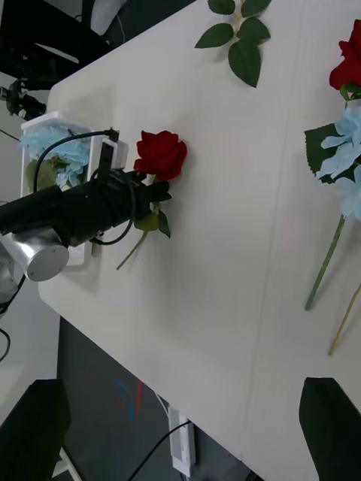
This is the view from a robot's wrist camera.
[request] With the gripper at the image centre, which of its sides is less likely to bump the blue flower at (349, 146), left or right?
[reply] Left.
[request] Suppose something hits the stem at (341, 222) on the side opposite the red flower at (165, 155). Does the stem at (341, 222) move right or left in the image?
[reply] Left.
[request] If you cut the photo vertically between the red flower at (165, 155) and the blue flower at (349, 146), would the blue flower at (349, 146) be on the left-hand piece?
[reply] No.
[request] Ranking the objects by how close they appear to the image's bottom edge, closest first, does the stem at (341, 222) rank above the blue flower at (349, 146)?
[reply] Yes.
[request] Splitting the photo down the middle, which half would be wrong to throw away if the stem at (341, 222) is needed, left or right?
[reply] Right.
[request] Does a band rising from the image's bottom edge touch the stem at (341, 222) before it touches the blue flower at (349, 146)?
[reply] Yes.
